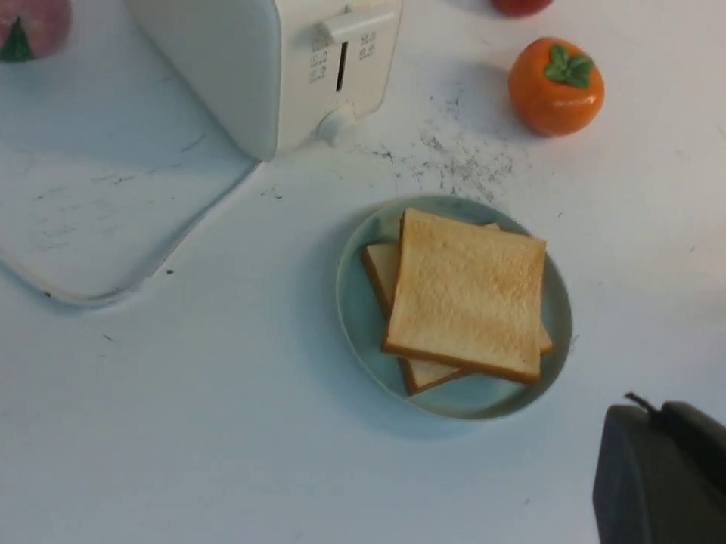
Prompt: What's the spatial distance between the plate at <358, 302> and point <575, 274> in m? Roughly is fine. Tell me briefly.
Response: Roughly 0.19 m in a straight line.

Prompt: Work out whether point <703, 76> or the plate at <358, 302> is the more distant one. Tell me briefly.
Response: Point <703, 76> is farther.

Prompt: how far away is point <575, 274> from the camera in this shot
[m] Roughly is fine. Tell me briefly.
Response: About 0.57 m.

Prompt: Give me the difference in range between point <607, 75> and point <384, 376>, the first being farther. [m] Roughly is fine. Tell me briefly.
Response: Looks like 0.21 m.

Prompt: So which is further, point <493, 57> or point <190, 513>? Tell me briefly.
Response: My answer is point <493, 57>.

